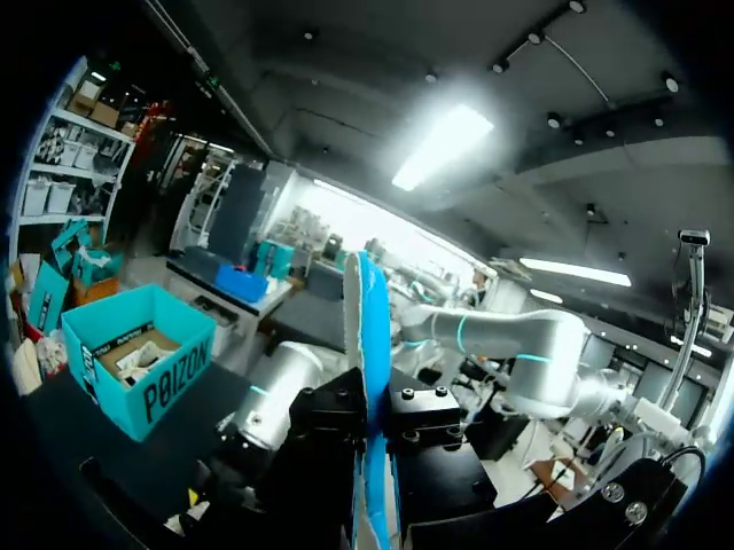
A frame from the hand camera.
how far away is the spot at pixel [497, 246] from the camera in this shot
Approx. 6.17 meters.
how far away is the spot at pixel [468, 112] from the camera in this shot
Approx. 1.30 meters.
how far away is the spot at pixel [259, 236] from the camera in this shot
Approx. 1.84 meters.
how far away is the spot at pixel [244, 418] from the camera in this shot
Approx. 0.29 meters.
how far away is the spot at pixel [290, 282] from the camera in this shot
Approx. 2.20 meters.
